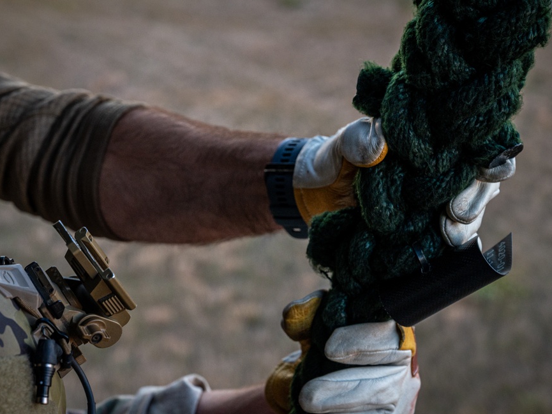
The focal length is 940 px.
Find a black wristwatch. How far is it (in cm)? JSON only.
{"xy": [285, 188], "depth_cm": 71.5}
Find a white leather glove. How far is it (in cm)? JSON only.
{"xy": [335, 166], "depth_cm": 64.8}
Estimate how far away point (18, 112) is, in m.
0.830
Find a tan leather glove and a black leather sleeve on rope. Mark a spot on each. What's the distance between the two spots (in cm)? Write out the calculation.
Tan leather glove: at (289, 363), depth ≈ 68.6 cm
Black leather sleeve on rope: at (445, 281), depth ≈ 58.2 cm
Gap in the image plane ≈ 11.6 cm
Depth gap = 68.6 − 58.2 = 10.4 cm
Distance = √(gap in the image plane² + depth gap²) = √(11.6² + 10.4²) = 15.6 cm
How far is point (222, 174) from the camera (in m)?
0.783
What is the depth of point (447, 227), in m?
0.581
